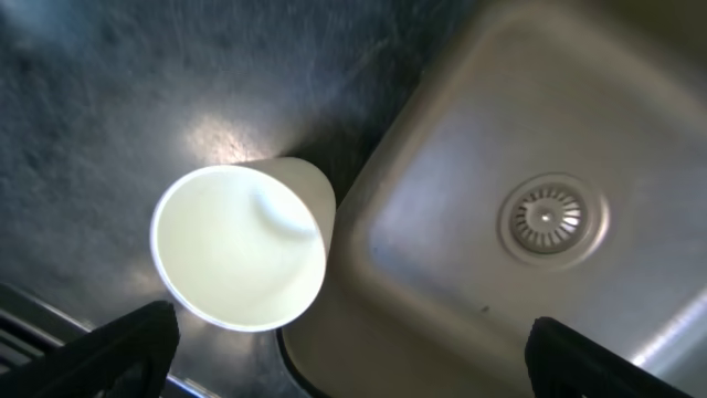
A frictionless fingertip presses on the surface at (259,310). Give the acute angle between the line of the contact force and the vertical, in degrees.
around 85 degrees
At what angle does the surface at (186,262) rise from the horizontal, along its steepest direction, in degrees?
around 77 degrees
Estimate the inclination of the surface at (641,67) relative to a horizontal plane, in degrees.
around 28 degrees
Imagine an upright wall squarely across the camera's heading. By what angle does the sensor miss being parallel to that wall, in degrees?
around 74 degrees
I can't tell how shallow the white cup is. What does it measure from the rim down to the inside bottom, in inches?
around 3.3in
